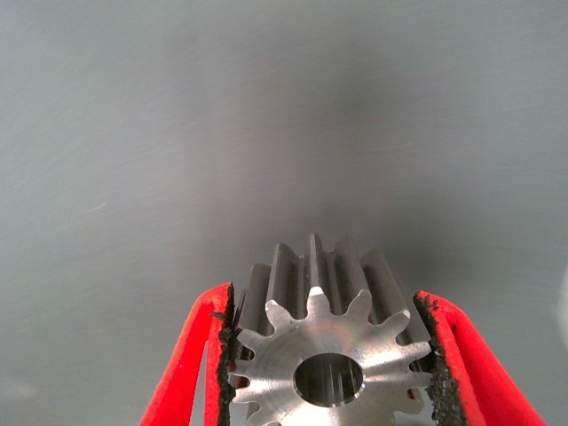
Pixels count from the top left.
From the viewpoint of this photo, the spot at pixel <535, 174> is 13.3 centimeters away.
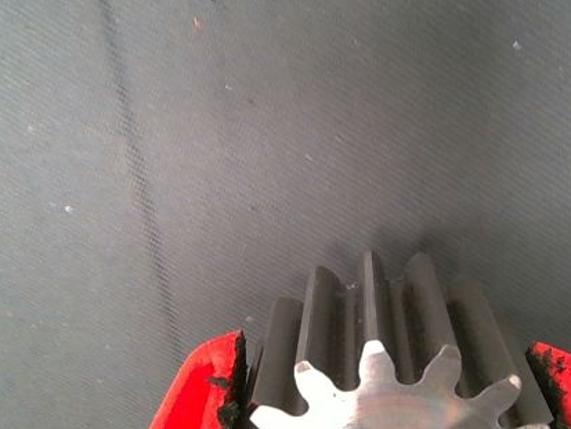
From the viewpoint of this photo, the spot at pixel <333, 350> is 7.7 centimeters away.
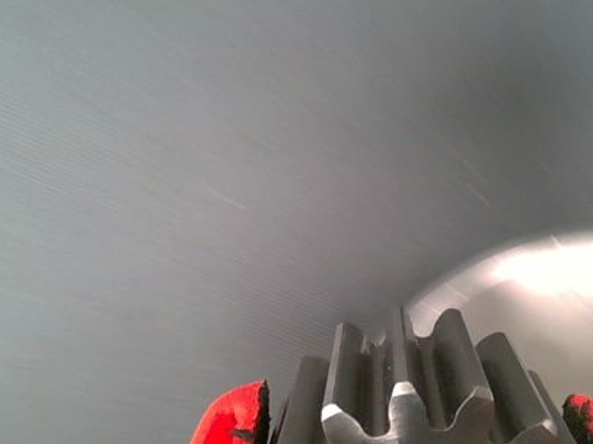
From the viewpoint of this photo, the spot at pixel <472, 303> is 13.8 centimeters away.
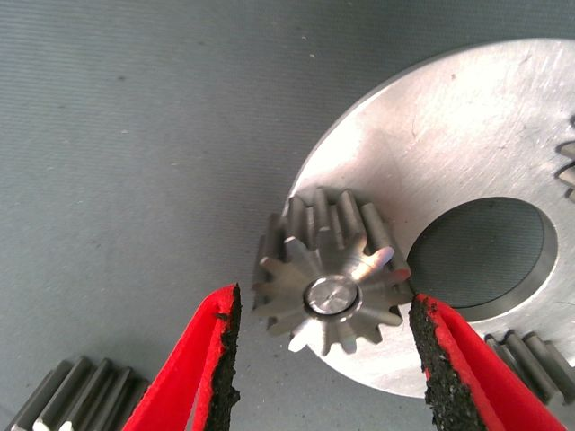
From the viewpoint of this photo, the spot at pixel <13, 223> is 11.7 centimeters away.
